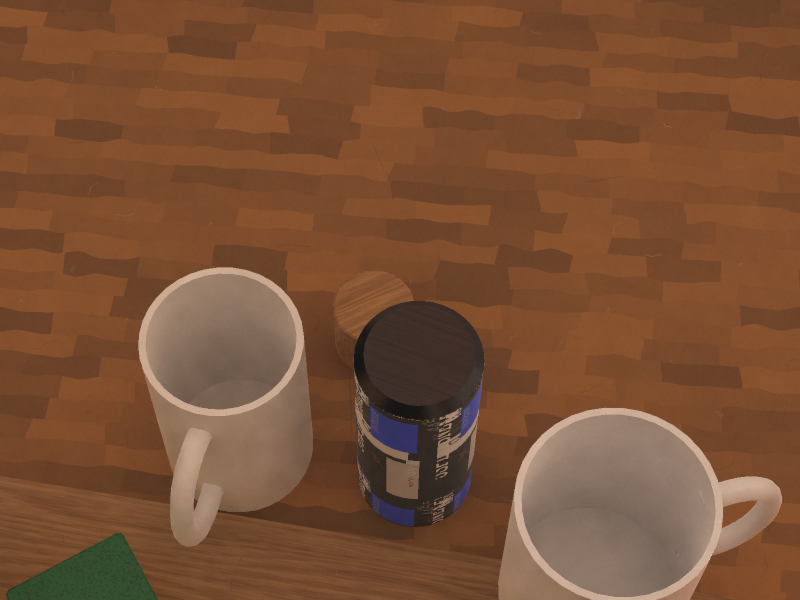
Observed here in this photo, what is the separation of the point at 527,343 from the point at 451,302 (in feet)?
0.141

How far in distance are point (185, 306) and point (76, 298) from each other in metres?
0.125

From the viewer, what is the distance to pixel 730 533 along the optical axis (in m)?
0.789

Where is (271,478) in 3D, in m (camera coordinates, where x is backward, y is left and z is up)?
(-0.808, 0.058, -0.080)

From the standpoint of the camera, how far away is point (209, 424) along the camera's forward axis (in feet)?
2.432

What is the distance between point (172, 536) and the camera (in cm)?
82.5

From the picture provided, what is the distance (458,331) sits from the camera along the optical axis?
728mm

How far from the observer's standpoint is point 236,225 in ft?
2.962

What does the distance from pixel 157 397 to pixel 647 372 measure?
25.2 cm

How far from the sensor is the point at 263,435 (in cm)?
76.3

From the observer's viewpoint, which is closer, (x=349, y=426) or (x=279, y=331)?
(x=279, y=331)

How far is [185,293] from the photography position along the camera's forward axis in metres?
0.768

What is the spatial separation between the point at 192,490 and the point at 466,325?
0.133 m

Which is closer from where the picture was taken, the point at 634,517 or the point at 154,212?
the point at 634,517

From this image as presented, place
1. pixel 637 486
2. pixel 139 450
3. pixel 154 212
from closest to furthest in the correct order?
pixel 637 486
pixel 139 450
pixel 154 212

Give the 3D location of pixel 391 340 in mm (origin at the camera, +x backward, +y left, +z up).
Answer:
(-725, 3, -16)

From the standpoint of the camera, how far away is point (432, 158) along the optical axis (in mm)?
922
